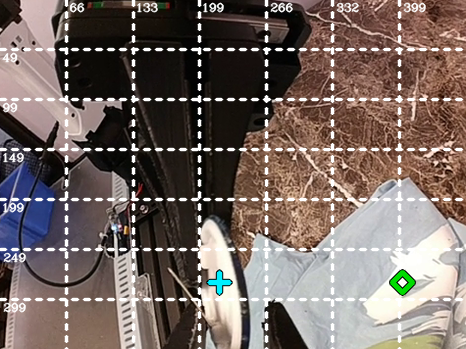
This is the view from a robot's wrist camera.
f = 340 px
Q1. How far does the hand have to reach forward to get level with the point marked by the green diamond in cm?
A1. 10 centimetres

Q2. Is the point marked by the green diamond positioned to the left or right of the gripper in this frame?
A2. right

